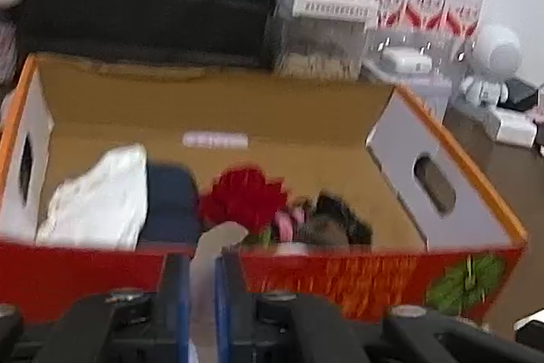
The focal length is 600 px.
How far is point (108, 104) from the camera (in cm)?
49.4
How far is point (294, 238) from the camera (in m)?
0.404
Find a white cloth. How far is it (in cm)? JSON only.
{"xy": [99, 208], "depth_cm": 36.5}
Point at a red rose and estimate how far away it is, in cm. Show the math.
Pixel: (241, 197)
Opposite edges: (216, 179), (270, 221)
Span in pixels = sqrt((270 - 216)**2 + (221 - 179)**2) = 68 px
Physical span ~ 4.5 cm
Depth = focal length * physical span / span in pixels = 600 * 4.5 / 68 = 39.7 cm
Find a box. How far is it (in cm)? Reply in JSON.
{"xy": [398, 179], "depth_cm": 49.3}
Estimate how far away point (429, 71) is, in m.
0.675
